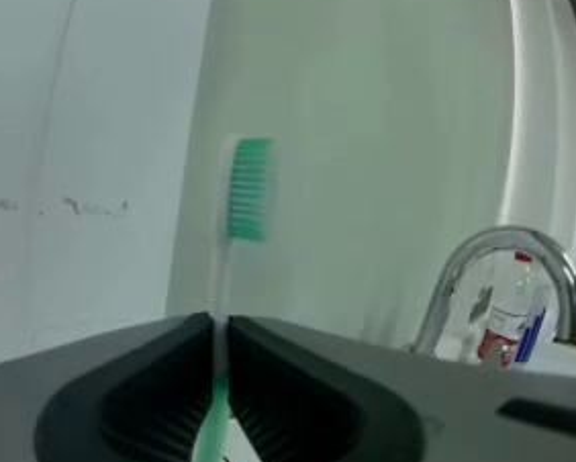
- closer one (the point at (466, 182), the toothbrush located at (248, 193)): the toothbrush located at (248, 193)
- the wall located at (35, 201) camera range: 15 cm
- the point at (409, 276) depth (from camera): 79 cm
- the point at (419, 260) distance from viewpoint: 81 cm
- the point at (52, 311) distance to camera: 17 cm
- the wall located at (35, 201) to the toothbrush located at (248, 193) dist: 14 cm
- the point at (7, 76) z-depth: 12 cm
